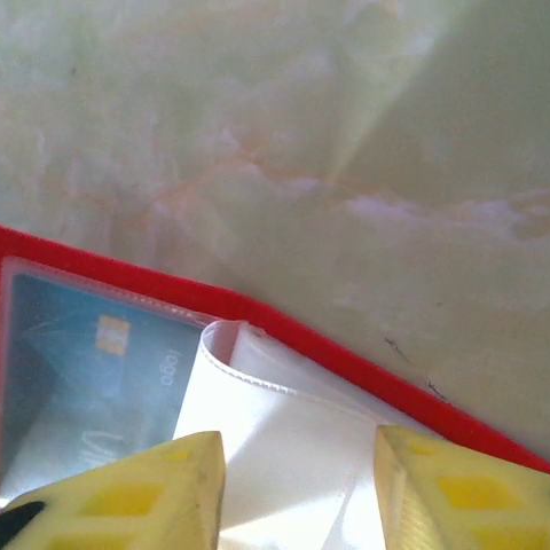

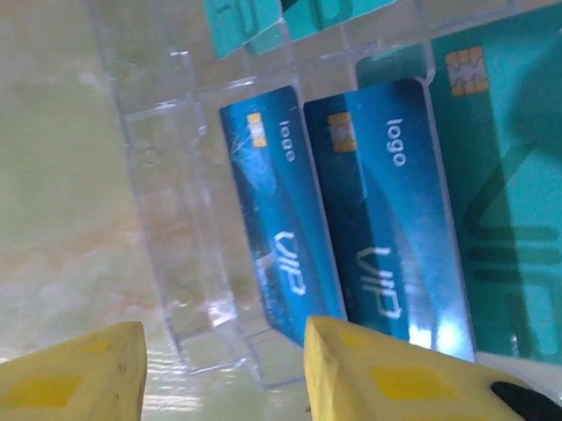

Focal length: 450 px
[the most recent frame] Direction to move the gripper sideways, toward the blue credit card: right.
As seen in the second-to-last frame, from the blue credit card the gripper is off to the right.
